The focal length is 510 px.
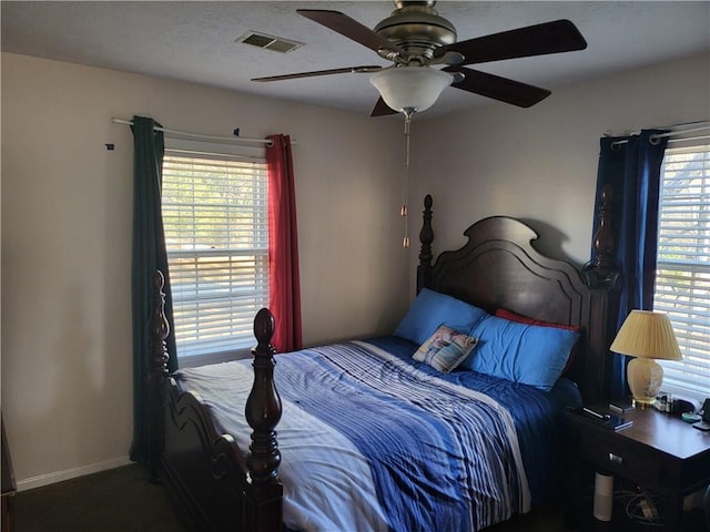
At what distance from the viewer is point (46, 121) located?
2799 mm

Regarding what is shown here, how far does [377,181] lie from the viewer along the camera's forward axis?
13.7 ft

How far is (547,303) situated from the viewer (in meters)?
3.16

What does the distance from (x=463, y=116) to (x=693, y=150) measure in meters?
1.64

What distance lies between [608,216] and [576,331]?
0.68 metres

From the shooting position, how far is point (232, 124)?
3.41m

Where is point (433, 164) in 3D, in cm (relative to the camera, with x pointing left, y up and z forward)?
(-64, 83, 414)

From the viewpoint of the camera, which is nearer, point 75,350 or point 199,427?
point 199,427

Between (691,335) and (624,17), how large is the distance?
1.63 meters

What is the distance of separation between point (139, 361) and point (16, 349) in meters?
0.64

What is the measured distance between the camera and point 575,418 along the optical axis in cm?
246

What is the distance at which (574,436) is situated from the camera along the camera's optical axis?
248 centimetres

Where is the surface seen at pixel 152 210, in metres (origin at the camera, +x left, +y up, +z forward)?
(1.22, 0.34, 3.05)

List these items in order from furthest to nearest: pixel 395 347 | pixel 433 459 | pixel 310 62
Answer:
pixel 395 347, pixel 310 62, pixel 433 459

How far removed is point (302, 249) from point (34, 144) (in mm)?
1780

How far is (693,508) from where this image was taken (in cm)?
255

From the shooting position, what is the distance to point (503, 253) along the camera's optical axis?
343cm

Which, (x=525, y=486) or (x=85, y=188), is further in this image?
(x=85, y=188)

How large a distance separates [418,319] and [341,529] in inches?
80.9

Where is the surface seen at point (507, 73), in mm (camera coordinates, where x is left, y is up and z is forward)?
(-869, 1096, 2893)

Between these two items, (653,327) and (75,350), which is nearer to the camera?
(653,327)

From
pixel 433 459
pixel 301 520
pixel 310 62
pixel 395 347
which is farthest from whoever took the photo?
pixel 395 347

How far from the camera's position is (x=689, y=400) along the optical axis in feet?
8.28
